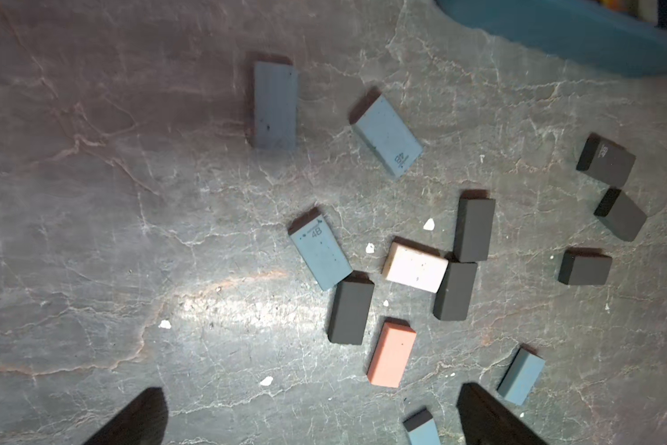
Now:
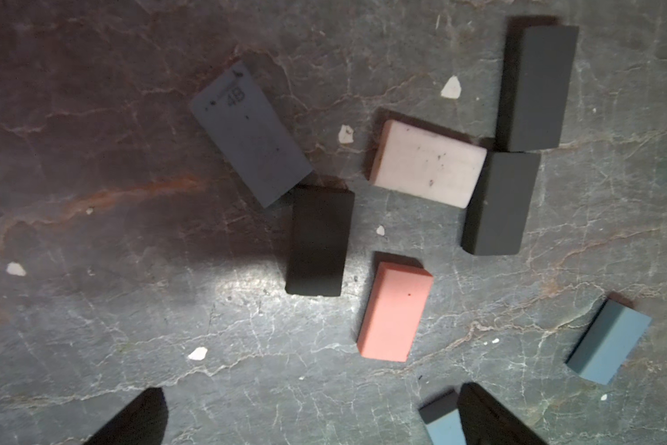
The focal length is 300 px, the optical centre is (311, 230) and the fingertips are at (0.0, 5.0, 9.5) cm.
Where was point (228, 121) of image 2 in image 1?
[310, 244]
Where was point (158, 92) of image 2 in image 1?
[270, 224]
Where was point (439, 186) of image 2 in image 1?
[421, 280]
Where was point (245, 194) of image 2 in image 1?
[310, 281]
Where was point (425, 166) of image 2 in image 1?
[414, 269]
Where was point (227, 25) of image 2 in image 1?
[312, 191]
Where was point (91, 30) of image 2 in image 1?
[240, 192]
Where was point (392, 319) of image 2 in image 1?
[391, 359]
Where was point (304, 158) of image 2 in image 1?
[349, 264]
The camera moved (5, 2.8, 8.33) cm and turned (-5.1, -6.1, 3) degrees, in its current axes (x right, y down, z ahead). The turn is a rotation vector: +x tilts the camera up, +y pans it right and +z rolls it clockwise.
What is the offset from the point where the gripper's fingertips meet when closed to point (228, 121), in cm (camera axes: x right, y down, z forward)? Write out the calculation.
Match in image 1: (310, 244)
Lens distortion: small
Corrected for the turn = (310, 244) rotated by (5.1, 6.1, -3) degrees = (342, 216)
Disparity in x = 342 − 228 = 114 px
Pixels from centre = 342 − 311 = 31 px
Depth = (focal length × move right − pixels from centre × move ahead) / disparity = (300 × 5 − 31 × 8.33) / 114 = (1500 − 258.23) / 114 = 1241.77 / 114 = 10.9 cm
Right of the camera ≈ -3.0 cm
Down from the camera ≈ -3.7 cm
From the fingertips = (right, down, depth) − fingertips = (-3.0, -3.7, 10.9) − (0.0, 5.0, 9.5) = (-3.0, -8.7, 1.4) cm
Is that point where the fingertips would close? no
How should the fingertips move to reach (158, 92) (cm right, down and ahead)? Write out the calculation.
Match in image 1: (270, 224)
Lens distortion: small
Corrected for the turn = (270, 224) rotated by (5.1, 6.1, -3) degrees = (301, 199)
Disparity in x = 301 − 158 = 143 px
Pixels from centre = 301 − 311 = -10 px
Depth = (focal length × move right − pixels from centre × move ahead) / disparity = (300 × 5 − (-10) × 8.33) / 143 = (1500 − (-83.3)) / 143 = 1583.3 / 143 = 11.1 cm
Right of the camera ≈ -5.7 cm
Down from the camera ≈ -4.7 cm
From the fingertips = (right, down, depth) − fingertips = (-5.7, -4.7, 11.1) − (0.0, 5.0, 9.5) = (-5.7, -9.7, 1.6) cm
Is that point where the fingertips would close? no
